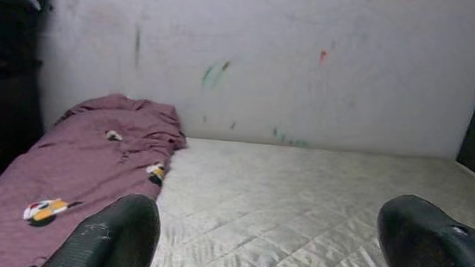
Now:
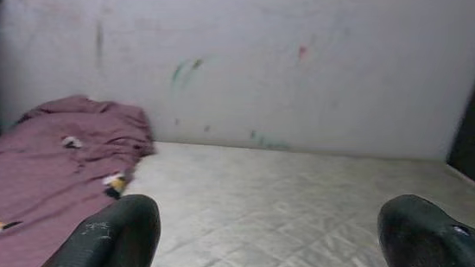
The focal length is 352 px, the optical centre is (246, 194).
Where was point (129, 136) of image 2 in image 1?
[164, 132]
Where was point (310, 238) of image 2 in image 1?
[334, 221]
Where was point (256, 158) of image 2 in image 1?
[278, 153]
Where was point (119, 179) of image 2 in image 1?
[160, 168]
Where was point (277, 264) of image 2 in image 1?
[307, 242]
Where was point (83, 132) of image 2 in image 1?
[123, 127]
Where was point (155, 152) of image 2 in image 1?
[187, 146]
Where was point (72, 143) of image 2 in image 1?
[114, 136]
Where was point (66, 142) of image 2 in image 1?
[108, 135]
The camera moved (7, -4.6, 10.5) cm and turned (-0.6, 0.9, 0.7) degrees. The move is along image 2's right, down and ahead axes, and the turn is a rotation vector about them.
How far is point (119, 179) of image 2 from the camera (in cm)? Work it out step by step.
Match in image 1: (160, 168)
Lens distortion: small
With the camera's turn undone = (160, 168) rotated by (0.6, -0.9, -0.7) degrees = (154, 165)
Disparity in x = 154 - 119 = 35 px
Pixels from centre = 154 - 246 = -92 px
Depth = (focal length × move right - pixels from centre × move ahead) / disparity = (352 × 7 - (-92) × 10.5) / 35 = (2464 - (-966)) / 35 = 3430 / 35 = 98.0 cm
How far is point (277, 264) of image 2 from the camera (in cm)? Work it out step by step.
Match in image 1: (307, 242)
Lens distortion: small
With the camera's turn undone = (307, 242) rotated by (0.6, -0.9, -0.7) degrees = (302, 237)
Disparity in y = 237 - 264 = -27 px
Pixels from centre = 237 - 194 = 43 px
Depth = (focal length × move down - pixels from centre × move ahead) / disparity = (352 × (-4.6) - 43 × 10.5) / (-27) = (-1619.2 - 451.5) / (-27) = -2070.7 / (-27) = 76.7 cm
